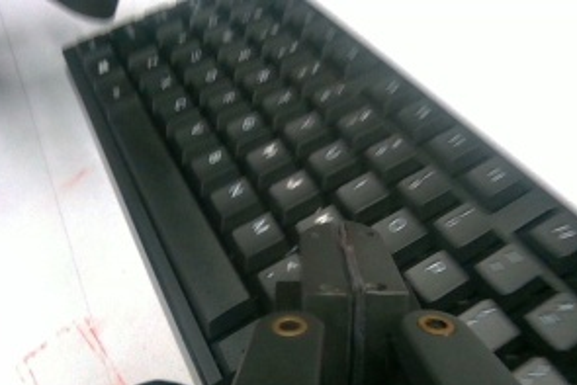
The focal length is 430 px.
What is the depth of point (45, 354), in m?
0.14
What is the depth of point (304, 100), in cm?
17.7
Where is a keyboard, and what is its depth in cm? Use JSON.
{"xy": [272, 135], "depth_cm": 16.6}
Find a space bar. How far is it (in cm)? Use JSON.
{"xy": [206, 272], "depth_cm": 13.5}
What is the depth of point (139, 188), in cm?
15.9
